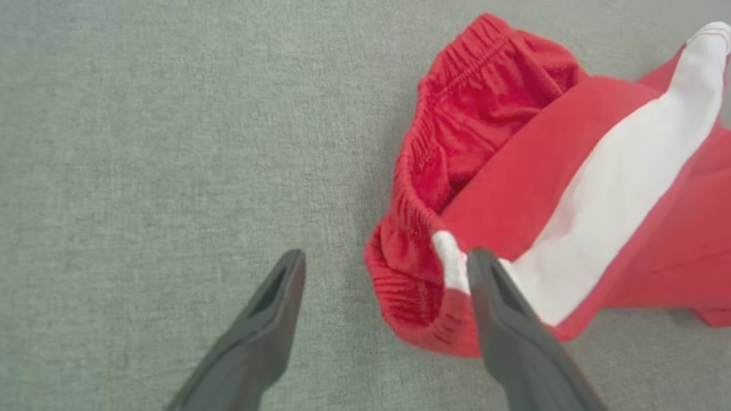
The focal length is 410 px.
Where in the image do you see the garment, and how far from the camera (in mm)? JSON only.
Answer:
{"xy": [597, 190], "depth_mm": 159}

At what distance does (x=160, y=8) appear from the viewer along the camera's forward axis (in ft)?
0.724

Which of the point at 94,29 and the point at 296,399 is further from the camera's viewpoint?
the point at 94,29

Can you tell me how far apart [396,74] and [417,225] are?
112mm

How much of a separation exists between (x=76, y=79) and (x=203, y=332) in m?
0.131

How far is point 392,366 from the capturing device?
161mm

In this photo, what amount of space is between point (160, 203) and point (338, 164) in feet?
0.256

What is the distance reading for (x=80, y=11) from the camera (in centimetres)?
21.1

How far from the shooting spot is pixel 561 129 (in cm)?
18.1

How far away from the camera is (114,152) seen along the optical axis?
0.580 ft

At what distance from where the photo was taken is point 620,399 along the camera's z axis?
0.178 meters

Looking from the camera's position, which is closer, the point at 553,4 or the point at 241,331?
the point at 241,331

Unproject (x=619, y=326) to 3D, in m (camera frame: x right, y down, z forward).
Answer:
(0.129, 0.061, 0.192)

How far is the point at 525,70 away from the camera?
19.5 cm

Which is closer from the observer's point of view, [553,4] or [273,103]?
[273,103]

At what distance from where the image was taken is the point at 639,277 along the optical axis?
167mm

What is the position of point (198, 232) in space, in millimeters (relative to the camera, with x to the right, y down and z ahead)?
(-68, 11, 168)

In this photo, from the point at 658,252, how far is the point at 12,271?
25.9 centimetres
